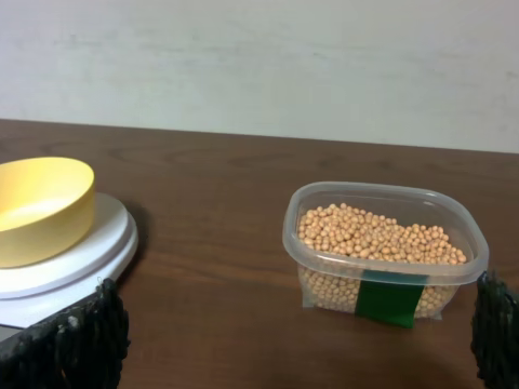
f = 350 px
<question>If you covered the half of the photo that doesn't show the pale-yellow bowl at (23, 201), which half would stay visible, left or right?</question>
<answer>left</answer>
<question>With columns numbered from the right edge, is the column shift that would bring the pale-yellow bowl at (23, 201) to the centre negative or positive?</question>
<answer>negative</answer>
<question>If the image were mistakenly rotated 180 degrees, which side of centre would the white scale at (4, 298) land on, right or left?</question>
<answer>right</answer>
